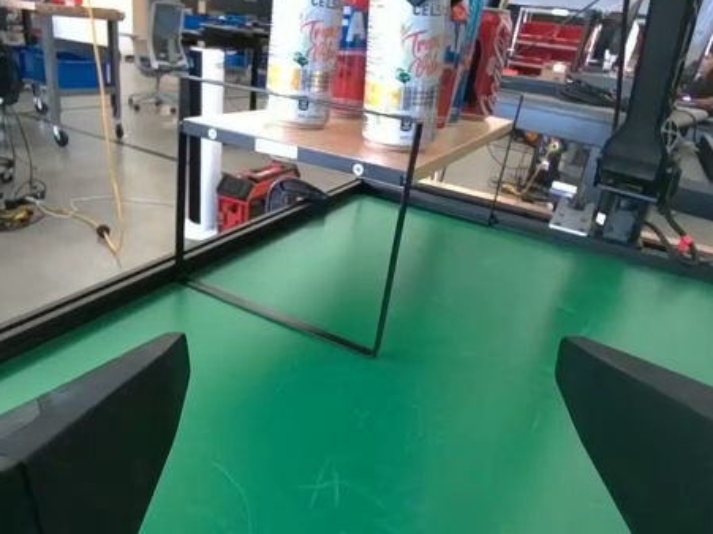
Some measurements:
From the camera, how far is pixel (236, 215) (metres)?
2.346 metres

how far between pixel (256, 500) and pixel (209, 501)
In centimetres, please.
2.4 centimetres

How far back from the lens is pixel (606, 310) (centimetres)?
53.3 centimetres

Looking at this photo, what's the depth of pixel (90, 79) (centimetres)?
415.1 centimetres

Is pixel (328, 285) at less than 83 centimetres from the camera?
yes

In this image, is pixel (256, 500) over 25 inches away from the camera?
no

